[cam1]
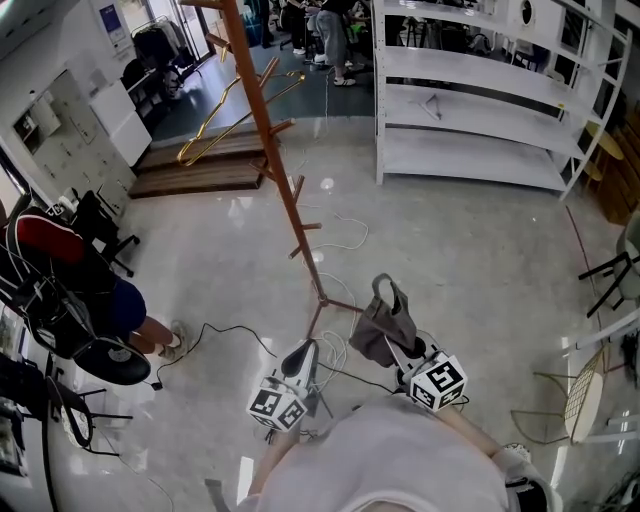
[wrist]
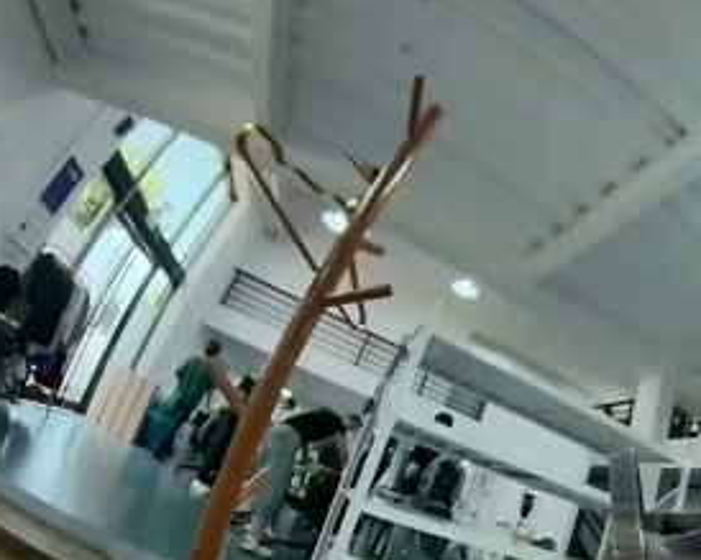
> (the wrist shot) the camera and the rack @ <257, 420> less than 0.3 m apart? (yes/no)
no
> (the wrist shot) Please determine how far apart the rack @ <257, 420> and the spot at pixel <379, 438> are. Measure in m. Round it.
roughly 1.2 m
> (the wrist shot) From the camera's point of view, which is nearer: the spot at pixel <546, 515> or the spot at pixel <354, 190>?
the spot at pixel <354, 190>
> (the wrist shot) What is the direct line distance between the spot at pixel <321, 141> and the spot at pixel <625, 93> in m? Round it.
roughly 1.9 m
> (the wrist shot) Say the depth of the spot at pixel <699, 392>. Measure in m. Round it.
roughly 2.5 m
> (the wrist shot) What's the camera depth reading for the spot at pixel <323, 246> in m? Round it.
roughly 7.8 m
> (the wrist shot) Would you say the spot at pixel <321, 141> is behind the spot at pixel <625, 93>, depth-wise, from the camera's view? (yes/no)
yes
